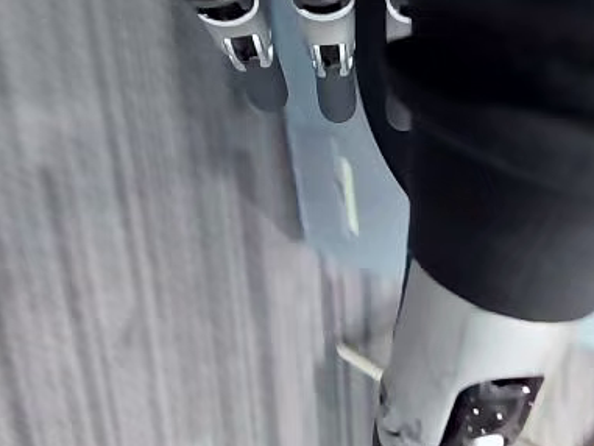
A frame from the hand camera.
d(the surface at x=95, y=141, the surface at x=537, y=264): 0.54 metres.
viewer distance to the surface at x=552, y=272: 0.08 metres.
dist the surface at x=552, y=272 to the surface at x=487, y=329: 0.02 metres.
